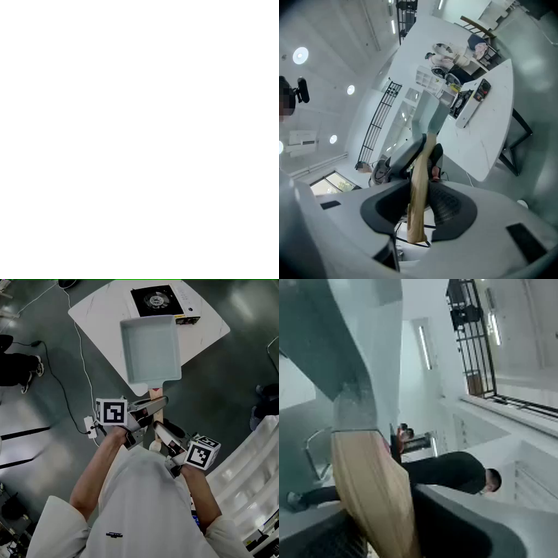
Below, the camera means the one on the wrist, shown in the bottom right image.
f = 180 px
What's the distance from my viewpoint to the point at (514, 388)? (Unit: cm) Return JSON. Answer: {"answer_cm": 589.1}
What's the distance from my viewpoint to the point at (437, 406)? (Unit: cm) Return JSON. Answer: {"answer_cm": 573.0}
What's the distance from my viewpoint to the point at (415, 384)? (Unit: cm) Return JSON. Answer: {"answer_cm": 532.9}
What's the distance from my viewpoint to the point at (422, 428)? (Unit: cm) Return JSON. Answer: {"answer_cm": 585.8}
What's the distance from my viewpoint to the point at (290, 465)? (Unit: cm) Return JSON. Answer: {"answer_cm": 139.7}
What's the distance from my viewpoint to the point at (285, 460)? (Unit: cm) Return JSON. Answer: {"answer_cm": 133.6}
